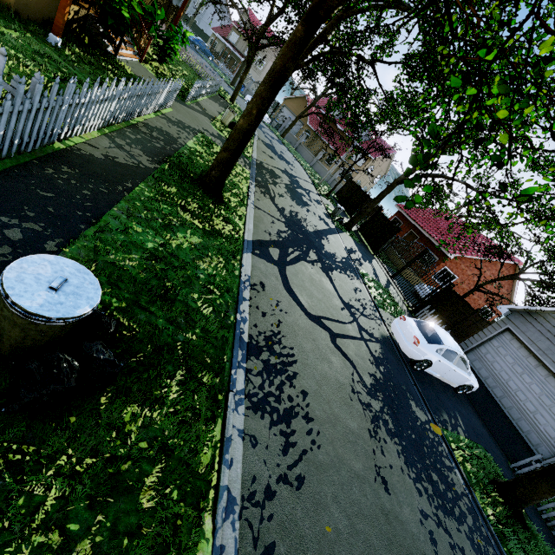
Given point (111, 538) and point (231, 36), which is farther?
point (231, 36)

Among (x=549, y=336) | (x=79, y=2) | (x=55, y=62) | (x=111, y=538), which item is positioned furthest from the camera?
(x=549, y=336)

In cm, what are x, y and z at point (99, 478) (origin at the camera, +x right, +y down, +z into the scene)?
(-157, 177, 244)

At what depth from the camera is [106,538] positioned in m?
2.13

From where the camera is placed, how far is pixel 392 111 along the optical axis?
515 inches

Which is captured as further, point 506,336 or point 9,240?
point 506,336

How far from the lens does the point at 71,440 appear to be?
2.47 meters

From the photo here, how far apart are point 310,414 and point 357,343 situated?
3.87 m

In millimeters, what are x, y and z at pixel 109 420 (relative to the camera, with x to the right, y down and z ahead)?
(-1676, 1425, 2771)

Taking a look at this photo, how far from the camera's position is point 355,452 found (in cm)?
498

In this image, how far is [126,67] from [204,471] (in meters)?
13.5

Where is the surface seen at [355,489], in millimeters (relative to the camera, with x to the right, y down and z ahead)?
(1245, 3364, 4402)

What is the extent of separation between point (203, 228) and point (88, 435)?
15.8ft

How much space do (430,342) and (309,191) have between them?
50.6 feet

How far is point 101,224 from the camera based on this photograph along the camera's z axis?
4.38m

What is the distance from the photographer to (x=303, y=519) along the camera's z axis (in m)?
3.50

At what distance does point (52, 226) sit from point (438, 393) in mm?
11738

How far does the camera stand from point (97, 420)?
103 inches

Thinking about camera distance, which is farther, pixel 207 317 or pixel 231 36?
pixel 231 36

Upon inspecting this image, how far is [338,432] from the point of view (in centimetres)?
505

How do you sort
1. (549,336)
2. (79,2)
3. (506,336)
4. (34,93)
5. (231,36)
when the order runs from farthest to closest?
(231,36)
(506,336)
(549,336)
(79,2)
(34,93)

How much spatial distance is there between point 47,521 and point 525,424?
1544 cm

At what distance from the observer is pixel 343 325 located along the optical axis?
848 cm
